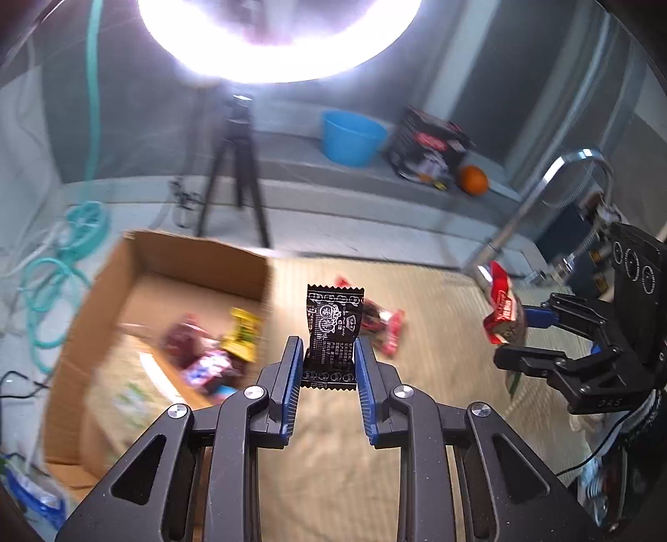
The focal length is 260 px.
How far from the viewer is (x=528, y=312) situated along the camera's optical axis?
16.3 cm

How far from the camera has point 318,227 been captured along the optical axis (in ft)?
1.362

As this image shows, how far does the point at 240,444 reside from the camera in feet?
0.181

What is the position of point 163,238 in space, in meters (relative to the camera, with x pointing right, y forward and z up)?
(-0.162, 0.211, 0.038)

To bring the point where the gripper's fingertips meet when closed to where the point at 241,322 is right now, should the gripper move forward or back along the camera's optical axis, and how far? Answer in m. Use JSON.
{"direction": "forward", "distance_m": 0.097}

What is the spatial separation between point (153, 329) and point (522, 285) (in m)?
0.595

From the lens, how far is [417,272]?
360 millimetres

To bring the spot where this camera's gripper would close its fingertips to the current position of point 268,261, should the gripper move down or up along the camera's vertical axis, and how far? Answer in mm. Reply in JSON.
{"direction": "up", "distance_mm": 49}

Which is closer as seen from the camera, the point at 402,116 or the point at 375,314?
the point at 375,314

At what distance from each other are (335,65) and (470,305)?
0.362 metres

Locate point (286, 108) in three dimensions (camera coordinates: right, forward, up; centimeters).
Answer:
(-7.8, 39.1, 31.0)

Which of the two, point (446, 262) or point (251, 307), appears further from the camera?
point (446, 262)

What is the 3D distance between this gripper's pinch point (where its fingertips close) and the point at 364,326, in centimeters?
13.2

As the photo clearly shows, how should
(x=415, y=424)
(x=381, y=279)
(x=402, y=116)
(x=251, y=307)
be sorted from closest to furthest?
(x=415, y=424)
(x=251, y=307)
(x=381, y=279)
(x=402, y=116)

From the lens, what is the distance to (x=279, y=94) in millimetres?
369

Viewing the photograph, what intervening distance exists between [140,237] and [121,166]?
0.238m

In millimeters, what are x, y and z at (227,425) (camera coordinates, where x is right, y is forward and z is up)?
(-29, 62, -43)

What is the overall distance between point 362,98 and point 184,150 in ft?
1.080

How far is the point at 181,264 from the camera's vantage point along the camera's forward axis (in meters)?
0.236

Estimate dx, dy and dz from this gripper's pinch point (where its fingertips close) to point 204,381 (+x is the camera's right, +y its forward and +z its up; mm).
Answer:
(-102, 50, -51)

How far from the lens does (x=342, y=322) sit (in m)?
0.122

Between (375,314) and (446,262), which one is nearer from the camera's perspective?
(375,314)

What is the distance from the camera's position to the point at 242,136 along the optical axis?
9.34 inches

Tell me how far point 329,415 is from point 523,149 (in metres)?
0.797

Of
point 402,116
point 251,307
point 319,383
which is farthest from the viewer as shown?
point 402,116

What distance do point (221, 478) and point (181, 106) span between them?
402 millimetres

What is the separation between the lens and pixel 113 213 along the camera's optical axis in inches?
12.67
